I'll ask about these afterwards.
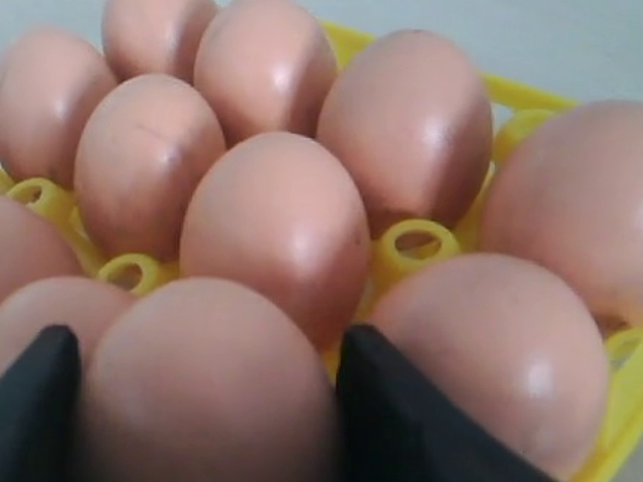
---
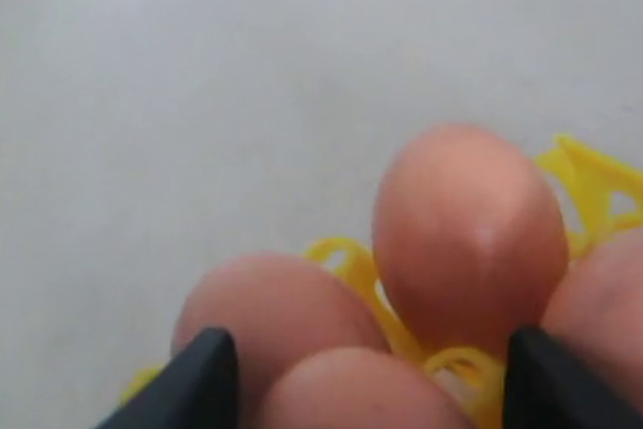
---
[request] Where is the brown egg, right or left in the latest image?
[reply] right
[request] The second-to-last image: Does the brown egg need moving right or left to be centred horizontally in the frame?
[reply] right
